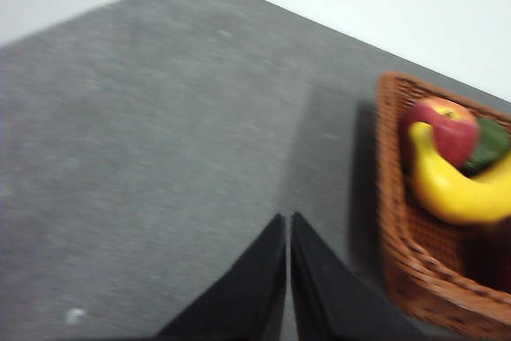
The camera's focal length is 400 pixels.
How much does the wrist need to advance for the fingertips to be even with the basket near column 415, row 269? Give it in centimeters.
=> 7.0 cm.
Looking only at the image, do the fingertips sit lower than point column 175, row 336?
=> No.
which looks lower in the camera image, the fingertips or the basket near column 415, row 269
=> The basket near column 415, row 269.
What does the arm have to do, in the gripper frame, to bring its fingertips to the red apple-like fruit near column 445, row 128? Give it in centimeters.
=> 13.2 cm to the right, 4.9 cm down, 21.6 cm forward.
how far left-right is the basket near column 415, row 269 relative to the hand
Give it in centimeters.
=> 6.6 cm to the right.
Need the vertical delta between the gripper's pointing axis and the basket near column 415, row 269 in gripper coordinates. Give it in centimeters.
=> 7.5 cm down.
